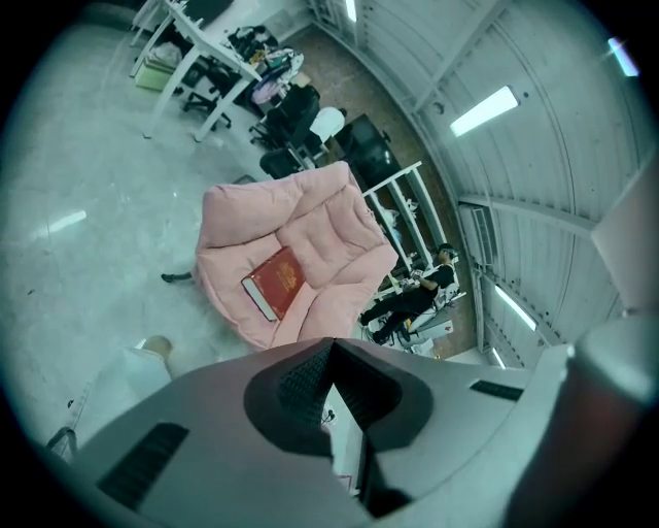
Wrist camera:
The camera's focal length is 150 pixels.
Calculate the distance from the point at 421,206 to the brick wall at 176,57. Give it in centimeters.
No brick wall visible
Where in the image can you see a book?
272,284
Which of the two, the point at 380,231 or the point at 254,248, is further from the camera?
The point at 380,231
